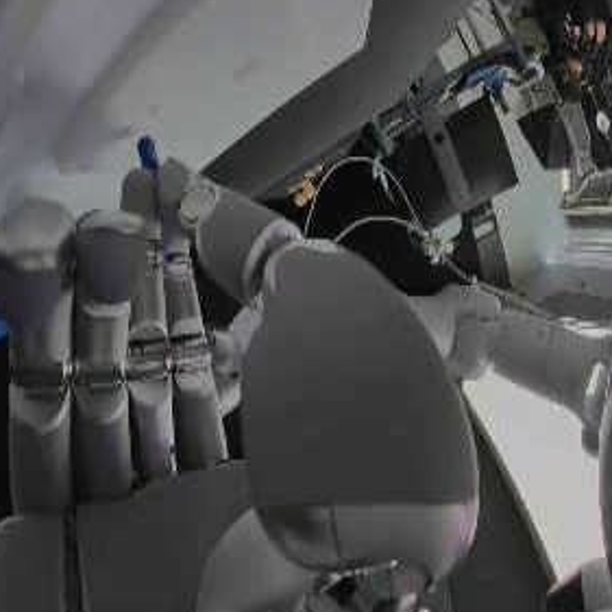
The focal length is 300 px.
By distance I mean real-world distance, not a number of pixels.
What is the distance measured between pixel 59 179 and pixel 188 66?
7.4 centimetres

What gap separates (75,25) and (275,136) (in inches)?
10.41

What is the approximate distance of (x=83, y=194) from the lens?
0.123 meters

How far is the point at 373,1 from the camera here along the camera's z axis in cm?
13.8

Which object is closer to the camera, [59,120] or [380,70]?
[59,120]

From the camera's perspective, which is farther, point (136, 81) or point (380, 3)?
point (380, 3)

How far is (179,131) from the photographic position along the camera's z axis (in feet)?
0.471

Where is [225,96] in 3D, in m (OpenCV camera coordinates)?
(-0.040, -0.094, 0.142)

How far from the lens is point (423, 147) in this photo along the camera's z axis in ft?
3.437

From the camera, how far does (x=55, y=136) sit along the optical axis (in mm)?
74

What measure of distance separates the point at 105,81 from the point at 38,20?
0.123 feet

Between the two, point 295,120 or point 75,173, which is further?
point 295,120

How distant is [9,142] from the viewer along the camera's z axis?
0.057m

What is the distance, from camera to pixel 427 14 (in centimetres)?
18.9

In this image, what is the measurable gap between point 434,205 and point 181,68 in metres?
1.181

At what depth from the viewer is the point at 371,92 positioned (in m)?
0.342

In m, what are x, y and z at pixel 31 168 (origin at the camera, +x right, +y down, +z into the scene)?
(-0.106, -0.045, 0.076)
